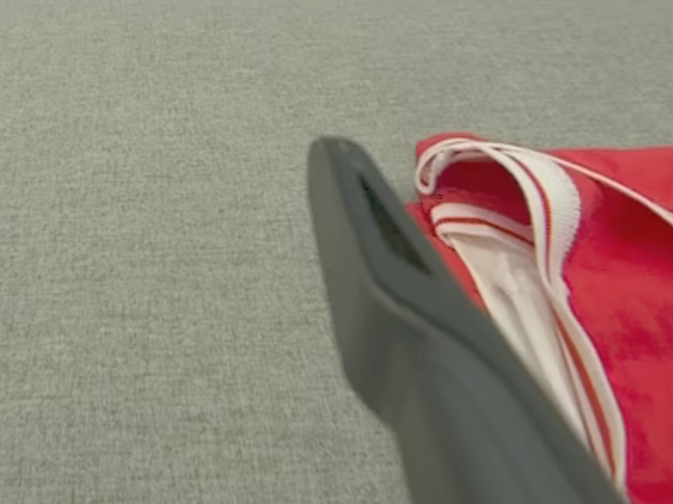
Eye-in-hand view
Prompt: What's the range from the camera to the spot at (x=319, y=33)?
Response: 416 millimetres.

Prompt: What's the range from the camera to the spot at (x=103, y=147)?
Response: 322 millimetres.

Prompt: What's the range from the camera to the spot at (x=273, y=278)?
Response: 281 millimetres.

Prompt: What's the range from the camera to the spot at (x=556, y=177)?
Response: 260 millimetres.

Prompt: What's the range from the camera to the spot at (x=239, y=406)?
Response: 245 millimetres.

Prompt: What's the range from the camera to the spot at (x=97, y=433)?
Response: 233 millimetres.

